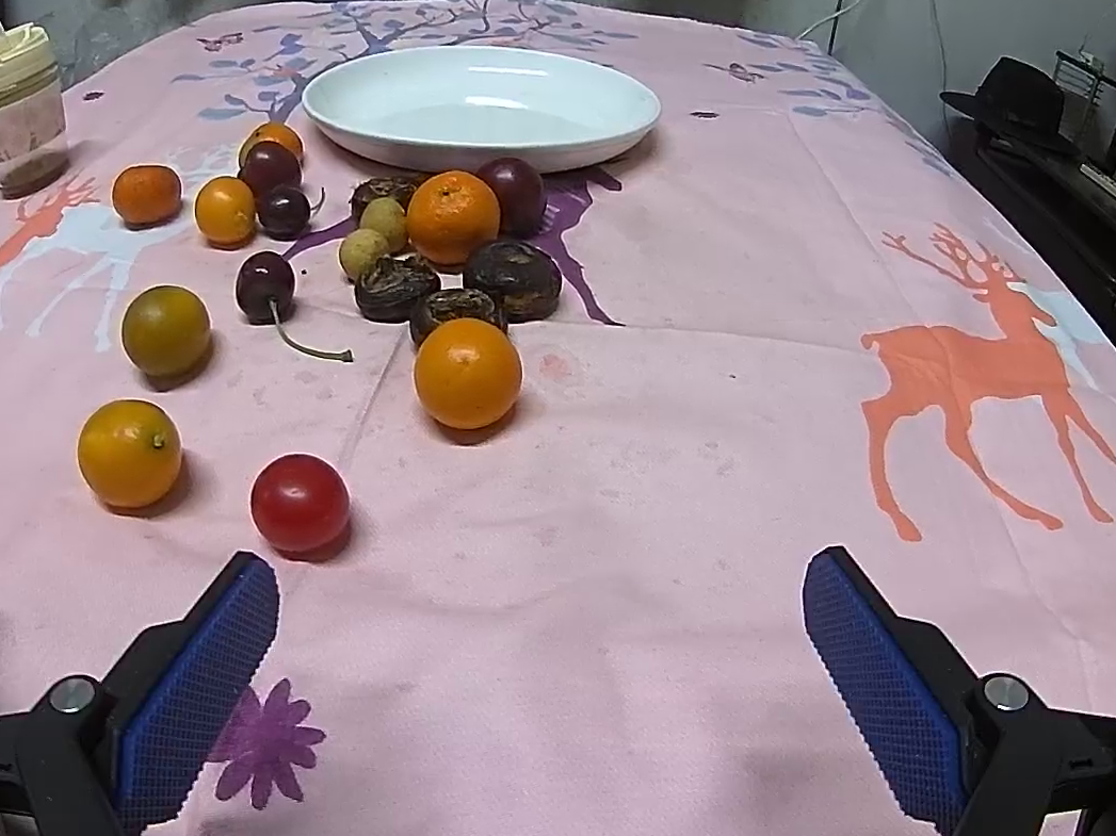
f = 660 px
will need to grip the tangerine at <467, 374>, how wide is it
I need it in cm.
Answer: 3.6 cm.
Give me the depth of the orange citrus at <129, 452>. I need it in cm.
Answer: 17.3 cm.
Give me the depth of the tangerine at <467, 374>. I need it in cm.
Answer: 21.3 cm.
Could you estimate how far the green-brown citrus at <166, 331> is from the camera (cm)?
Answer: 22.3 cm.
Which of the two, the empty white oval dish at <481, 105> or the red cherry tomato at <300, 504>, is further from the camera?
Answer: The empty white oval dish.
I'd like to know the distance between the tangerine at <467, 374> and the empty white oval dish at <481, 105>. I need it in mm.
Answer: 349 mm.
